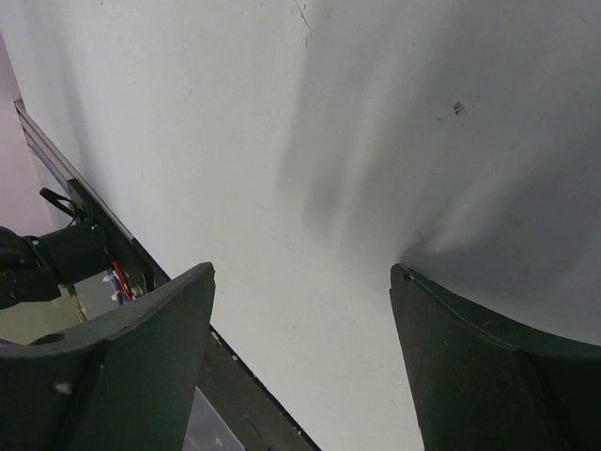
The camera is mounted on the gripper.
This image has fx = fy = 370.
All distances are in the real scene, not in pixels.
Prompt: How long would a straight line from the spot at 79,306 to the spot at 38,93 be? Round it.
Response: 0.56 m.

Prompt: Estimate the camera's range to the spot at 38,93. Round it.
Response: 0.45 m.

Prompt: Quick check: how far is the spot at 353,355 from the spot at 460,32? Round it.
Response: 0.15 m.

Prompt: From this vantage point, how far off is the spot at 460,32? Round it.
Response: 0.10 m.

